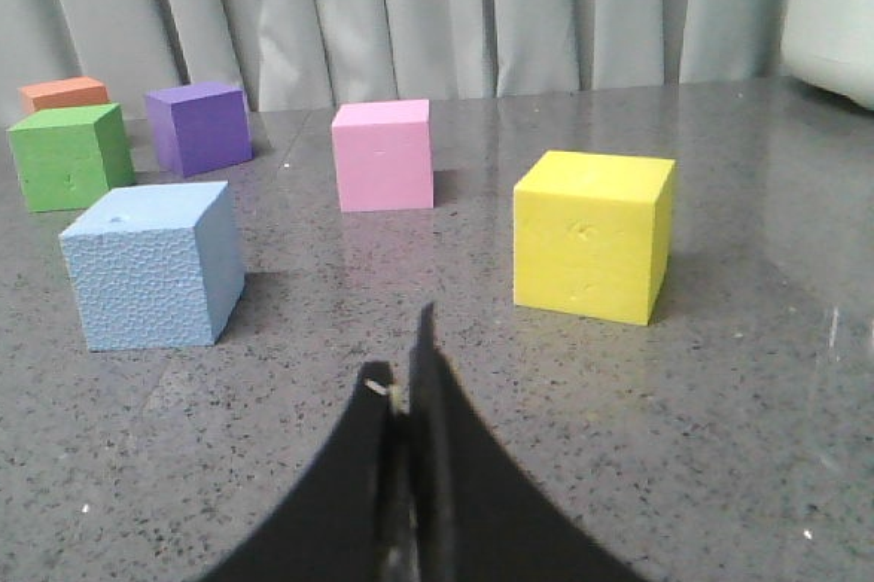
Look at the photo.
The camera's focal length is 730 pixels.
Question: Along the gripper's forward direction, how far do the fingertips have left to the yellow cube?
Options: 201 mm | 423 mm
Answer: 201 mm

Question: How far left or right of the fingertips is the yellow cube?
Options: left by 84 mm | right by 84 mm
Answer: right by 84 mm

